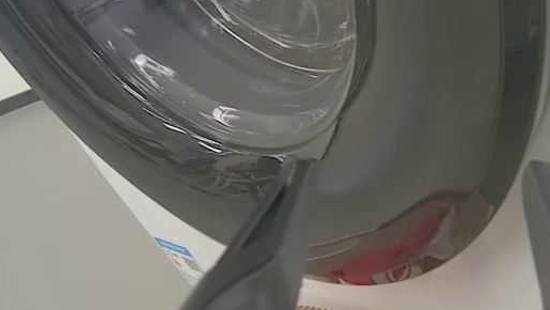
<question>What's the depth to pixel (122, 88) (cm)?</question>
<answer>42.5 cm.</answer>
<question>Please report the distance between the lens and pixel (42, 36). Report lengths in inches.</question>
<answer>16.9 in.</answer>
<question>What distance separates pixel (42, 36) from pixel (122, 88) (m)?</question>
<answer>0.071 m.</answer>
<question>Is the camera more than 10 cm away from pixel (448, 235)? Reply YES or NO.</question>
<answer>YES.</answer>
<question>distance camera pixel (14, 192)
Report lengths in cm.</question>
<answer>116.5 cm.</answer>
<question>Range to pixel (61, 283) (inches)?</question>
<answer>34.3 in.</answer>
